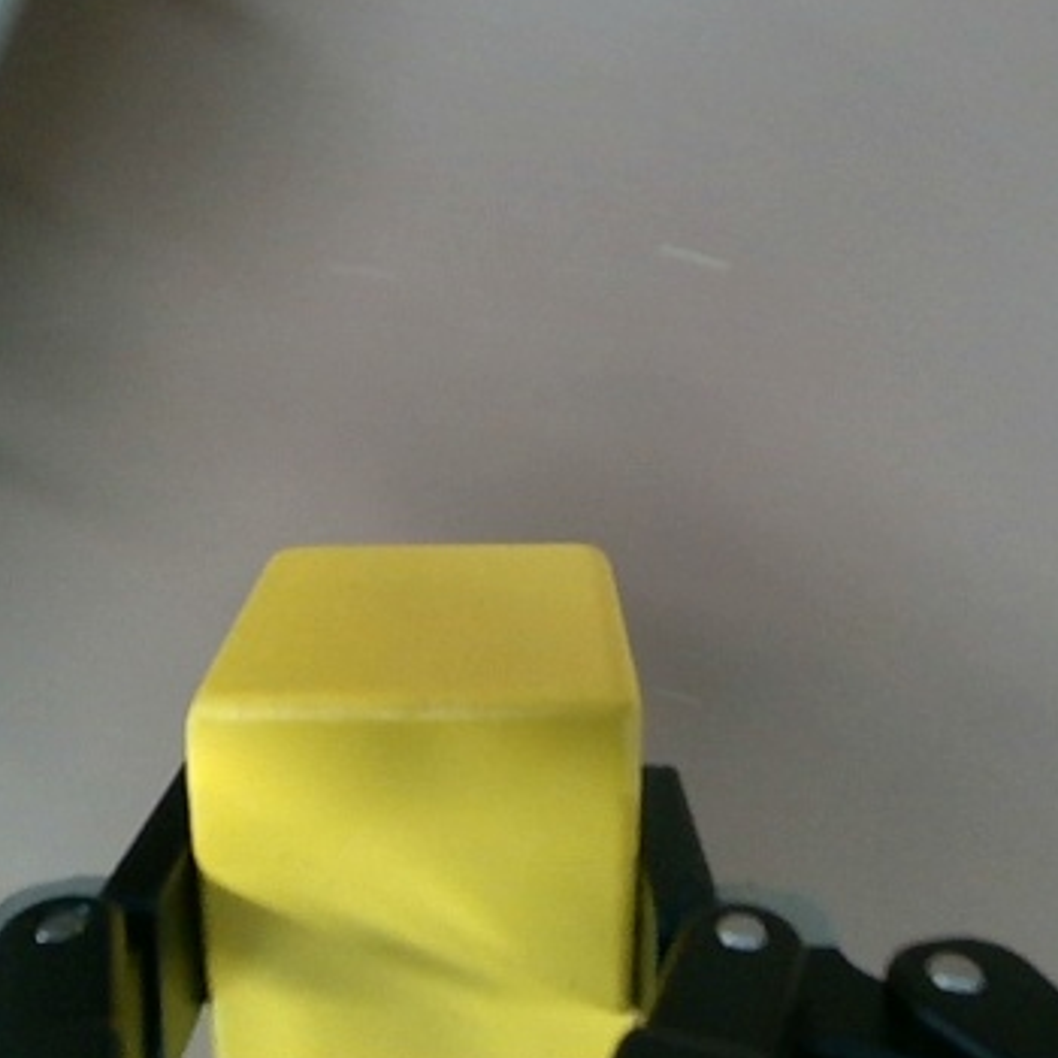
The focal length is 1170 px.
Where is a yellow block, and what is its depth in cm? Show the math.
Pixel: (418, 714)
Edges: (195, 814), (637, 807)
Apparent size = √((637 - 195)² + (814 - 807)²) = 442 px
True size ≈ 4.8 cm
Distance = focal length · true size / apparent size = 1170 · 4.8 / 442 = 12.7 cm
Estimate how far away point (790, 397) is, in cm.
37.5
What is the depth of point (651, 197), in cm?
36.4
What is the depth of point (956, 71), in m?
0.35
